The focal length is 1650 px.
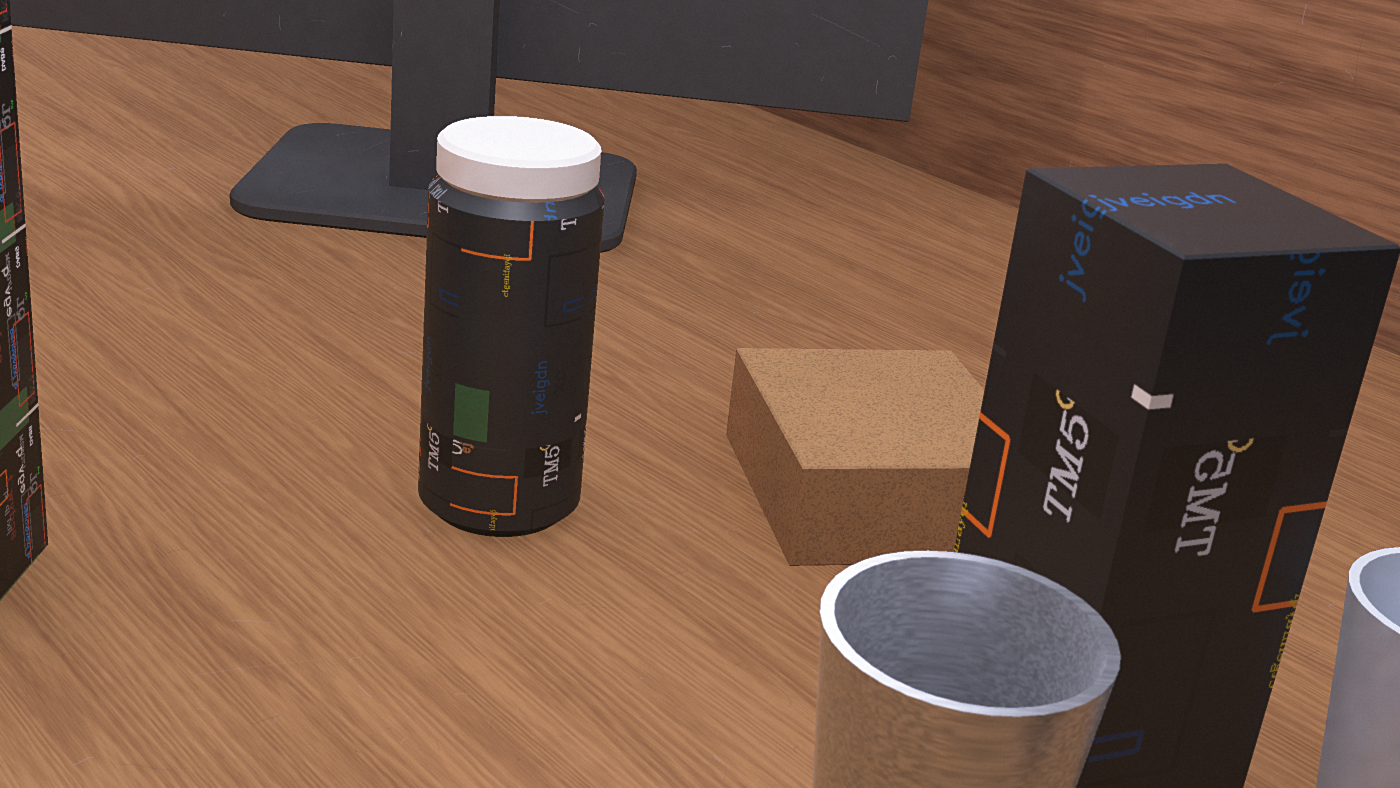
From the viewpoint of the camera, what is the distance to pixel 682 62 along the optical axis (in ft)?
3.10

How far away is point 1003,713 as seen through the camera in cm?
35.2

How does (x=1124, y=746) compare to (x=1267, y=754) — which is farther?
(x=1267, y=754)

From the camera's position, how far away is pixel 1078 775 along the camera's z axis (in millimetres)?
379

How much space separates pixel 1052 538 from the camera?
446 millimetres

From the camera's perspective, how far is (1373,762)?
1.560ft

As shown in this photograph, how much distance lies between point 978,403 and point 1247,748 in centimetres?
22.5

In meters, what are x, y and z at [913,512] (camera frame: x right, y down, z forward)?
(0.080, 0.045, 0.623)

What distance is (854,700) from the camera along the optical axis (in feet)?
1.20

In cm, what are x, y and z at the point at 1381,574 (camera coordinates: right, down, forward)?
(20.6, 5.4, 49.9)

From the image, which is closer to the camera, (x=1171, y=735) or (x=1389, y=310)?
(x=1171, y=735)

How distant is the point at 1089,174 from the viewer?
44.4 cm

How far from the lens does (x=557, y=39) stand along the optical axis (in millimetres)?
940

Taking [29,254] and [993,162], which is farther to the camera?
[993,162]

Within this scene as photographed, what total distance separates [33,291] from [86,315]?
4.0 centimetres

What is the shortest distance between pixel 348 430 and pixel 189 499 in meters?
0.08

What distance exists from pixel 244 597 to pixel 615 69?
18.52 inches
